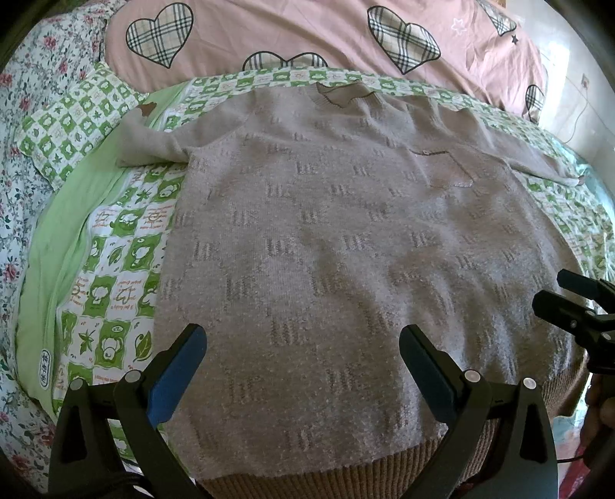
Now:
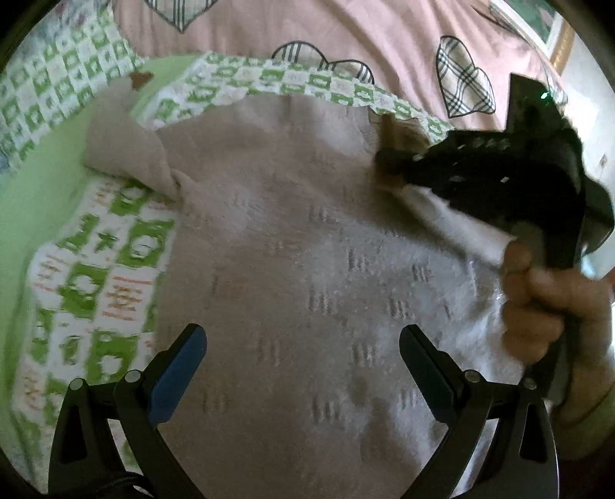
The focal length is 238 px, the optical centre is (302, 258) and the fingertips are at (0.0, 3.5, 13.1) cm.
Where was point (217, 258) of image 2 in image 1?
[211, 181]
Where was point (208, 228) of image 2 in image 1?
[205, 166]
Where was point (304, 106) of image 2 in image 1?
[265, 93]
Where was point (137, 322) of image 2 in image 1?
[162, 227]
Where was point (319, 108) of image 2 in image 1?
[276, 92]
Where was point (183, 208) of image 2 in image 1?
[189, 160]
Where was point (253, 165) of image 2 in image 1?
[232, 134]
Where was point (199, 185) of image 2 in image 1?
[198, 148]
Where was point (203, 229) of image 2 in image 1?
[201, 167]
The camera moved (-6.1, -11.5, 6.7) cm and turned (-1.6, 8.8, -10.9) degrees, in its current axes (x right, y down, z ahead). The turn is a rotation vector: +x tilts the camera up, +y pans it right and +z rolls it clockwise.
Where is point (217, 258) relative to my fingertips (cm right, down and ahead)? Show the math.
Match in image 1: (211, 181)
Lens distortion: too large to triangulate
Estimated depth ≈ 15.3 cm
Right of the camera ≈ -5.7 cm
Down from the camera ≈ 0.0 cm
Offset = (right, down, depth) - fingertips = (-5.7, 0.0, 15.3) - (0.0, 3.5, 13.1) = (-5.7, -3.5, 2.2) cm
Between the fingers? no
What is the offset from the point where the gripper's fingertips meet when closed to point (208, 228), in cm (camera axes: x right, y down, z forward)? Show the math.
Match in image 1: (205, 166)
Lens distortion: too large to triangulate
Estimated depth ≈ 15.6 cm
Right of the camera ≈ -6.5 cm
Down from the camera ≈ -2.0 cm
Offset = (right, down, depth) - fingertips = (-6.5, -2.0, 15.6) - (0.0, 3.5, 13.1) = (-6.5, -5.5, 2.5) cm
Between the fingers? no
